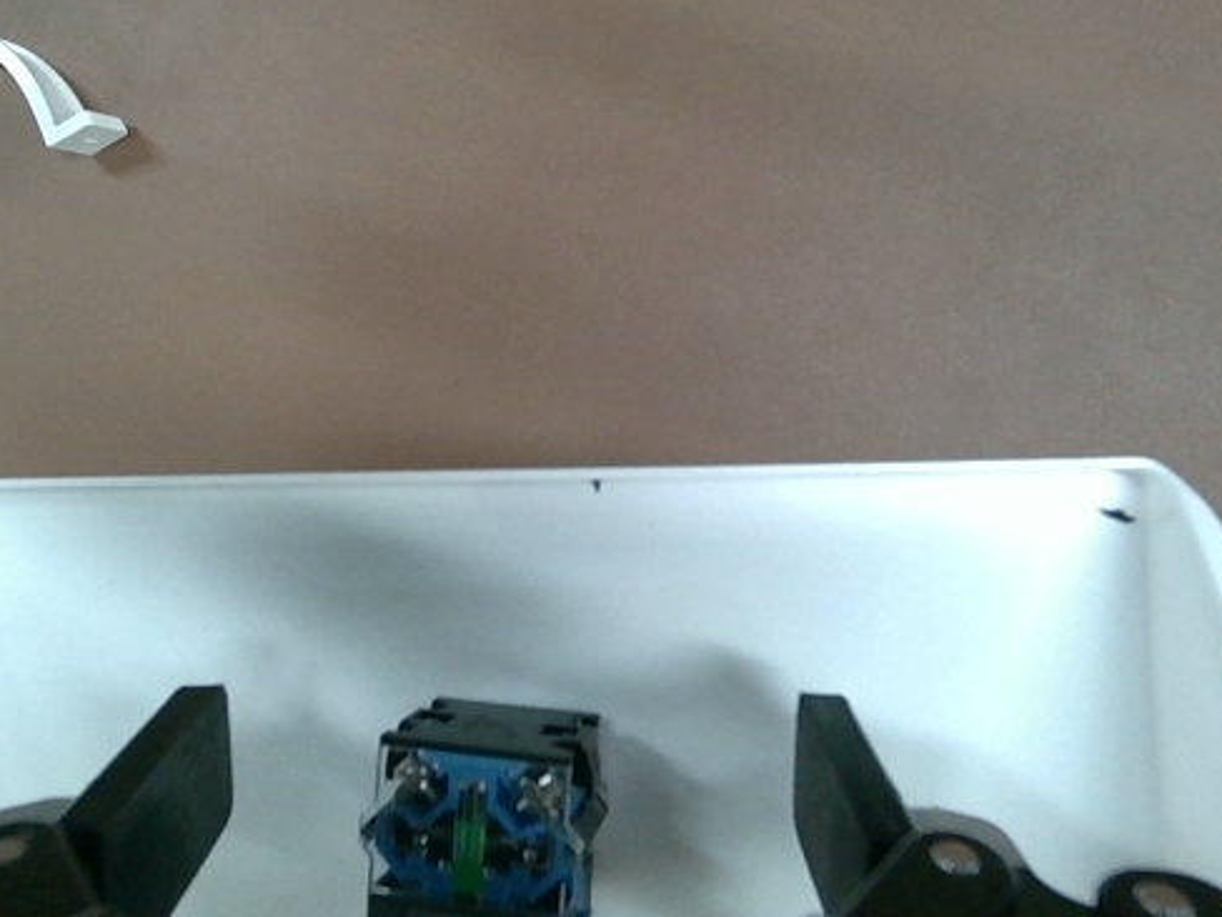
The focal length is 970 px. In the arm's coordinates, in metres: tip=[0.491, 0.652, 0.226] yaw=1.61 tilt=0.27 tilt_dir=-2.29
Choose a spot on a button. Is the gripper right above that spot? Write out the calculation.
Button: at (487, 835)
Where the gripper would land: (554, 673)
Error right in the picture ≈ -0.005 m
Error up in the picture ≈ -0.019 m
Picture right, in the arm's axes = (cos(yaw), sin(yaw)) = (cos(1.61), sin(1.61)) = (-0.039, 0.999)
Picture up, in the arm's axes = (-sin(yaw), cos(yaw)) = (-0.999, -0.039)
Move = error right × picture right + error up × picture up = -0.005 × (-0.039, 0.999) + (-0.019) × (-0.999, -0.039) = (0.019, -0.004) m
Target = tip + move = (0.491, 0.652) + (0.019, -0.004) = (0.510, 0.648) m
Distance to move = √(0.019² + (-0.004)²) = 0.019 m
Lined up (within 0.02 m)? 0.019 < 0.02, so yes
